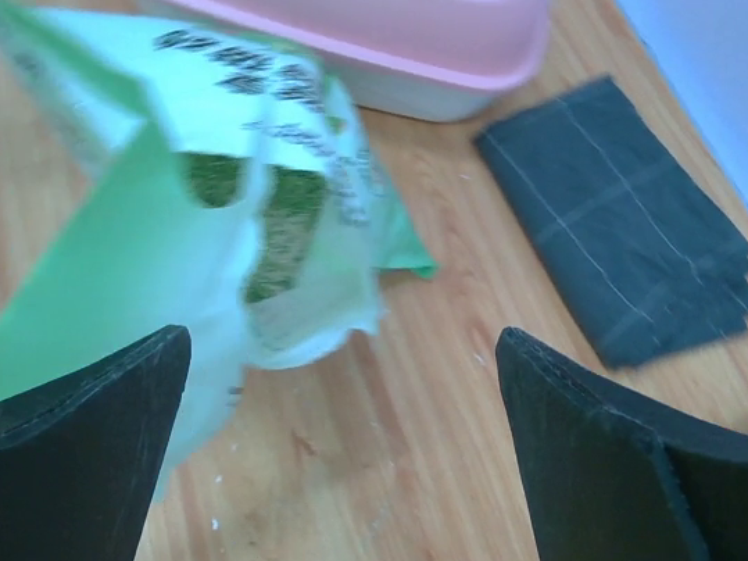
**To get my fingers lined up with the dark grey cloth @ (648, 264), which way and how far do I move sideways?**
Right 248 millimetres.

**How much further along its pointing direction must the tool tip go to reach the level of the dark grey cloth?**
Roughly 219 millimetres.

